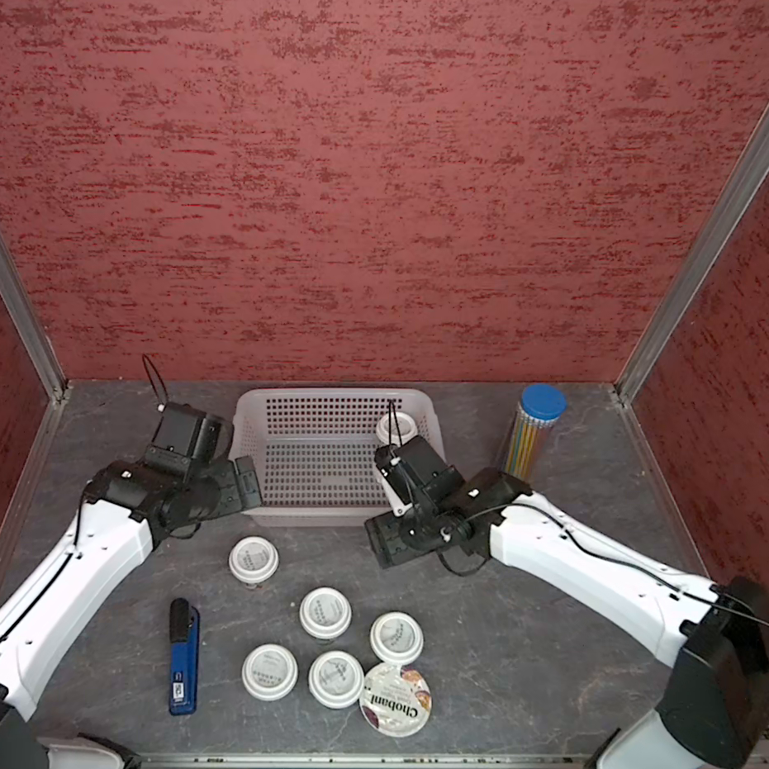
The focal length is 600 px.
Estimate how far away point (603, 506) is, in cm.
105.3
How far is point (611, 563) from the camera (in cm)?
50.0
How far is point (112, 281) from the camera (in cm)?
107.9
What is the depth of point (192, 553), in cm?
98.6
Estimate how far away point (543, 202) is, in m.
0.961
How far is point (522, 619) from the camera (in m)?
0.919
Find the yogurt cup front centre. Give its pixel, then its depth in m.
(335, 677), 0.800 m
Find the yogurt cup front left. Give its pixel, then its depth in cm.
(270, 672), 80.3 cm
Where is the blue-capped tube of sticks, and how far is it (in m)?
(540, 405), 0.936 m
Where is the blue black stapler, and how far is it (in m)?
(184, 619), 0.873 m
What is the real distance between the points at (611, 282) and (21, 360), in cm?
111.4
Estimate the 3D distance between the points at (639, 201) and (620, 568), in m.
0.730
